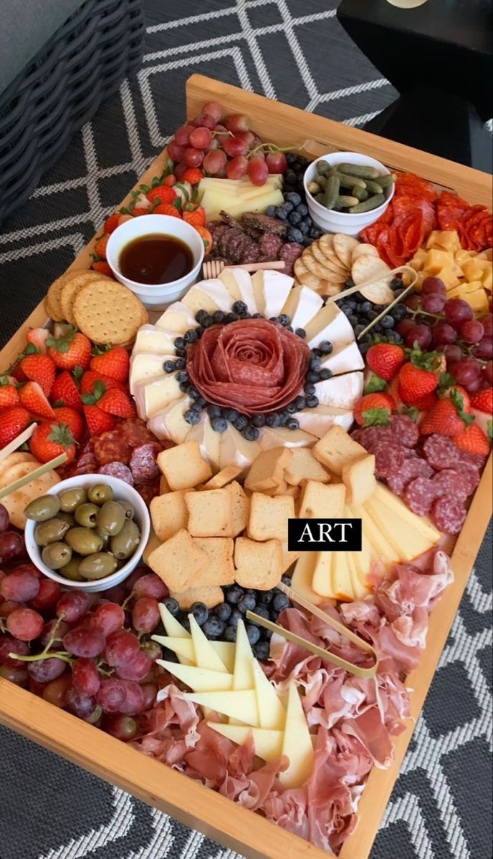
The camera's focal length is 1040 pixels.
Between the surface at (211, 308) and the bowl of honey at (155, 258), the distance is 75 millimetres.
Straight-line distance, the toasted bread cube at (179, 561) to the white cheese wedge at (296, 742): 152 millimetres.
The real-world distance between the small white bowl at (120, 495) and the white bowl of olives at (88, 532) is approximately 49 millimetres.
The range from the camera to the small white bowl at (120, 495) is 787 millimetres.
Given the white cheese wedge at (296, 742) and the bowl of honey at (155, 258), the farther one from the lens is the bowl of honey.
